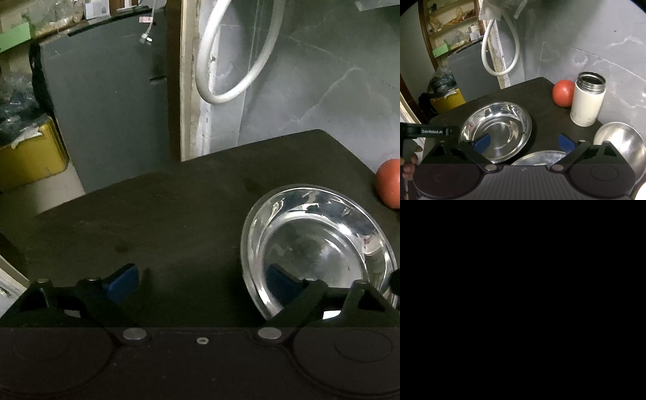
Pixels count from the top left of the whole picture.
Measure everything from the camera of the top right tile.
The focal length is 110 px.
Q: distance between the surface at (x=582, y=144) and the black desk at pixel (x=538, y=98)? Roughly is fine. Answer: About 25 cm.
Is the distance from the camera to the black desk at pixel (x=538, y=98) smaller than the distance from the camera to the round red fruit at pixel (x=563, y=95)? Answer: No.
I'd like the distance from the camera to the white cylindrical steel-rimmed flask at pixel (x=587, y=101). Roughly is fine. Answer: 18 cm from the camera.
